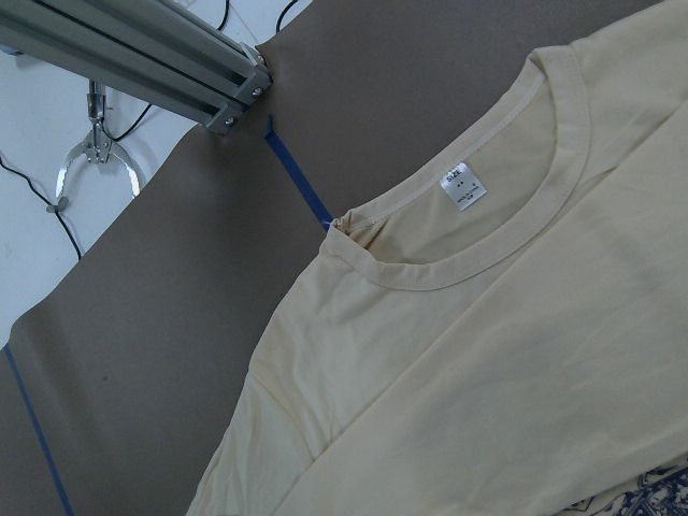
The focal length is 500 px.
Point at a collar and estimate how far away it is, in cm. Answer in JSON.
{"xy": [474, 269], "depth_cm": 31.9}
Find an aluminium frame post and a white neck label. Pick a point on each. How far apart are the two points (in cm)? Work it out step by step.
Aluminium frame post: pixel (140, 43), depth ≈ 30.1 cm
White neck label: pixel (463, 189), depth ≈ 32.5 cm
Offset in the image plane ≈ 21.9 cm
Depth offset = 32.5 − 30.1 = 2.4 cm
Total distance = √(offset in the image plane² + depth offset²) = √(21.9² + 2.4²) = 22.0 cm
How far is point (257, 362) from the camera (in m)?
0.39
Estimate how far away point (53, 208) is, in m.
0.66
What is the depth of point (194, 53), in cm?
33.1
